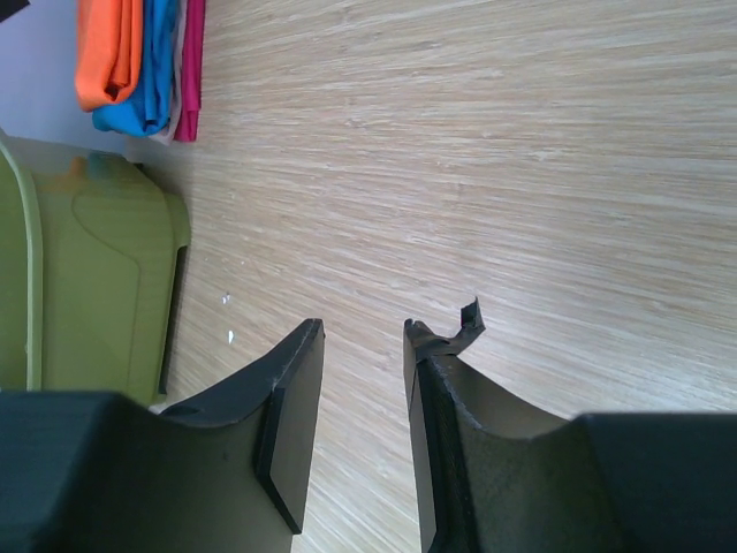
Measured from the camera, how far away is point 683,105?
0.204 meters

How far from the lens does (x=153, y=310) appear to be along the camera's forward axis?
1.763 feet

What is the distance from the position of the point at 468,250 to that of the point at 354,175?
11.8cm

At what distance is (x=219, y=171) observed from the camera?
498mm

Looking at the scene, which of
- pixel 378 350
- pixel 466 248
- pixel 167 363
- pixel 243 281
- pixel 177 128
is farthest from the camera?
pixel 167 363

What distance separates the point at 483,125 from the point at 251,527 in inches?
10.15

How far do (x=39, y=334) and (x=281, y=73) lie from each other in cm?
34.8

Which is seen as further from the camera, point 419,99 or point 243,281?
point 243,281

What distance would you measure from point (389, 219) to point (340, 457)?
0.212 m

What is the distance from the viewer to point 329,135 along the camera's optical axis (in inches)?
14.56

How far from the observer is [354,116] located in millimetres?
350

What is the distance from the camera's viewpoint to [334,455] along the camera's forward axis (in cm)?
39.6

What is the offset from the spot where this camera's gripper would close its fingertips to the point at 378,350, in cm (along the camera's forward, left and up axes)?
(20.1, -0.9, -4.0)

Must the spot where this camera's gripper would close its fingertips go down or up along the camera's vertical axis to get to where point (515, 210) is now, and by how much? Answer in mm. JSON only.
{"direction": "up", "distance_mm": 57}

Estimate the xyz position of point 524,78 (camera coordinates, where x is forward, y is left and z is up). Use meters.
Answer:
(0.255, -0.088, 0.112)

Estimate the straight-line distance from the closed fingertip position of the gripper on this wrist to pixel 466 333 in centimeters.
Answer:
15.5

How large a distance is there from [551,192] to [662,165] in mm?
54

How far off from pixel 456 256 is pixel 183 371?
1.492ft

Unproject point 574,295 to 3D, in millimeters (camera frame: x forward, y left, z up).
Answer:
(245, -111, -11)

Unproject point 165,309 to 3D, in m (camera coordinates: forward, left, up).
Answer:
(0.550, 0.251, -0.041)

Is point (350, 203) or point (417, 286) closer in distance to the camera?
point (417, 286)

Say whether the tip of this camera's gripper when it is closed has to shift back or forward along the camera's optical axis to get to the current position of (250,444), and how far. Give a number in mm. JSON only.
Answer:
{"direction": "back", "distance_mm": 86}

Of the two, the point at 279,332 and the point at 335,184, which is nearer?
the point at 335,184

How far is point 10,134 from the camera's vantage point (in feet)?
2.101

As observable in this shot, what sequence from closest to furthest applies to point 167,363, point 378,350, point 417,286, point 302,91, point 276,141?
point 417,286
point 378,350
point 302,91
point 276,141
point 167,363

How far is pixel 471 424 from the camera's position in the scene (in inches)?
2.71

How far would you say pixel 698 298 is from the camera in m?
0.206
